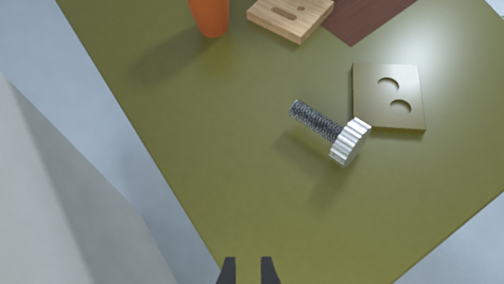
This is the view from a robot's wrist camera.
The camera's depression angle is 59°.
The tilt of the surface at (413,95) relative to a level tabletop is 0°.
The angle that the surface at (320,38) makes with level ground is 0°.
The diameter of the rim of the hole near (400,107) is 2 cm.
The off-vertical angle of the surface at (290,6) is 90°.
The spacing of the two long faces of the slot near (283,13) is 1 cm.
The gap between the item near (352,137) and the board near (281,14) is 11 cm.
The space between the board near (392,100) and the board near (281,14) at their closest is 7 cm.
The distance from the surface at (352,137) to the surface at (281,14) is 23 cm.
